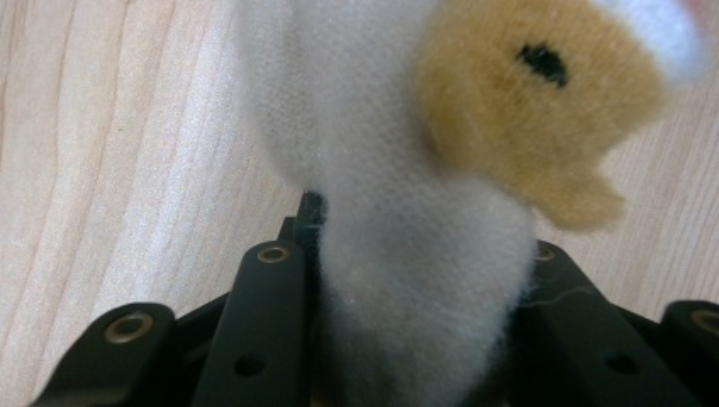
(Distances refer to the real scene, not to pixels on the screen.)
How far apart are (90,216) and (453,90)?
0.350 feet

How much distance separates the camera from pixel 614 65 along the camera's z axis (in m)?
0.058

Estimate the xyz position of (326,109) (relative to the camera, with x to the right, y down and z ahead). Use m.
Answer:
(-0.006, -0.017, 0.067)

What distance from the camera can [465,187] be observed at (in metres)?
0.062

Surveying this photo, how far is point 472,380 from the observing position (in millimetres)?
65

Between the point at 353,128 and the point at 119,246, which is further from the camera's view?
the point at 119,246

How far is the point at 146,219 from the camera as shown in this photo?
106 mm

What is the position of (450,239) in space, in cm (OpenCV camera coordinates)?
(1.6, 0.6, 6.2)

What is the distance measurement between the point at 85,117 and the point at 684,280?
18.4 centimetres

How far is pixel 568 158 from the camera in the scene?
0.064 m

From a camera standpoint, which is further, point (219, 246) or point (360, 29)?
point (219, 246)

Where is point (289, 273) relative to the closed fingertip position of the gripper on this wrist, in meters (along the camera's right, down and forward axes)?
(-0.024, 0.007, -0.040)

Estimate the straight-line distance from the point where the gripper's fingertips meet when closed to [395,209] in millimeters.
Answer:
50

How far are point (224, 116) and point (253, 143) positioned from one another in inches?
0.47

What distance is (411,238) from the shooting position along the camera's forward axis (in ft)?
0.208

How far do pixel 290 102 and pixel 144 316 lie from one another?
0.158 ft

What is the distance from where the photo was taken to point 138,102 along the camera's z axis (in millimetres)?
108

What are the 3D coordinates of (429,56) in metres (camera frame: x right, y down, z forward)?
(0.012, -0.024, 0.060)

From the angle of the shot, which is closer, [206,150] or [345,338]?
[345,338]

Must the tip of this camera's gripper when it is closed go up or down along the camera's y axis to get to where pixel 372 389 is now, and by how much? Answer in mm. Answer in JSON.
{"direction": "down", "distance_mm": 29}

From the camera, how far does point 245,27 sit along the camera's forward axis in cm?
11.0

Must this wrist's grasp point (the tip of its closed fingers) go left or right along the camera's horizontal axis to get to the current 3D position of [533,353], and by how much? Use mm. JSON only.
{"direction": "right", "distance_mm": 20}

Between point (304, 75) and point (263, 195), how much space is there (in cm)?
4.6

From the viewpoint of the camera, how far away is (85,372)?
5.1 centimetres

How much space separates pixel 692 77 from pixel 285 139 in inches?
4.90
